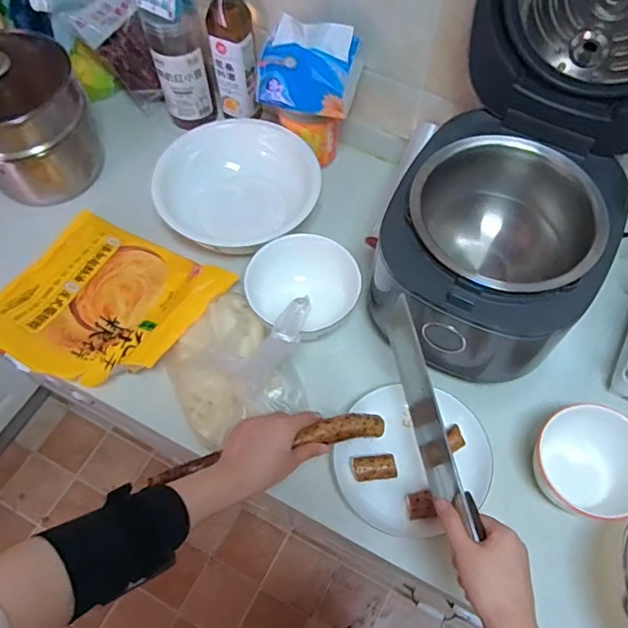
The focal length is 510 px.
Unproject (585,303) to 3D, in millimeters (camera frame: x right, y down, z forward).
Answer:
(303, -8, 561)

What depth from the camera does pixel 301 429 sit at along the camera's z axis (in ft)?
1.732

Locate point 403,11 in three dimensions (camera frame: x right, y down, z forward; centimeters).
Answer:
(12.0, -38.8, 71.8)

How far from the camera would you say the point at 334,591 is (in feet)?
3.922

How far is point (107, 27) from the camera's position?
2.839 ft

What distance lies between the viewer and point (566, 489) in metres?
0.614

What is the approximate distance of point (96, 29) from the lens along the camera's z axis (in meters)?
0.858

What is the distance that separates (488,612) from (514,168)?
1.598 feet

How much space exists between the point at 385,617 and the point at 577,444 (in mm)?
810

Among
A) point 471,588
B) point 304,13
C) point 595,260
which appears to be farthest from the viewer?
point 304,13

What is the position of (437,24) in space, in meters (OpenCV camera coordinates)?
(0.164, -0.372, 0.715)

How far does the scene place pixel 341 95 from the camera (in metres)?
0.738

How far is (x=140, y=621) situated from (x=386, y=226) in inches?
44.60

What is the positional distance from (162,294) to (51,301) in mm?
154

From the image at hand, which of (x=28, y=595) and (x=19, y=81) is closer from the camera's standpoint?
(x=28, y=595)

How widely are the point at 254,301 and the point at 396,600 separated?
90.6 cm

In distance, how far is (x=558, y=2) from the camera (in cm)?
57.7

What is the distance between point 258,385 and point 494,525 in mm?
292

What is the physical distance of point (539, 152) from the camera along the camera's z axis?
601 mm

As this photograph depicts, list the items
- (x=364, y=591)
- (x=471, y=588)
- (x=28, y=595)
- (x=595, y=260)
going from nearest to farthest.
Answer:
(x=28, y=595) < (x=471, y=588) < (x=595, y=260) < (x=364, y=591)

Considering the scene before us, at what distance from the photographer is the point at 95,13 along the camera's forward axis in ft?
2.809

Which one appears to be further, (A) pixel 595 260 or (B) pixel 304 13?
(B) pixel 304 13

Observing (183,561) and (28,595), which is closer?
(28,595)
